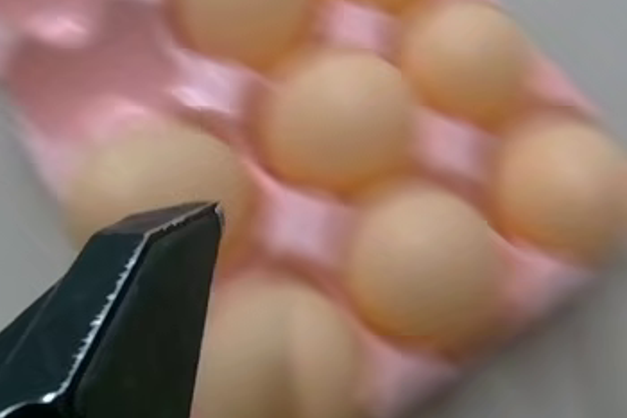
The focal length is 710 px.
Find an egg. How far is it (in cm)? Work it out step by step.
Location: (423, 259)
Edges: (411, 349), (438, 188)
Size in pixels = √((438 - 411)² + (349 - 188)²) = 163 px
Real size ≈ 3.9 cm
Distance from the camera = focal length · real size / size in pixels = 710 · 3.9 / 163 = 17.0 cm
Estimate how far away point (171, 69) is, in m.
0.199
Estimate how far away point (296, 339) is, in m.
0.146
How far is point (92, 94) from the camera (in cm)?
19.8
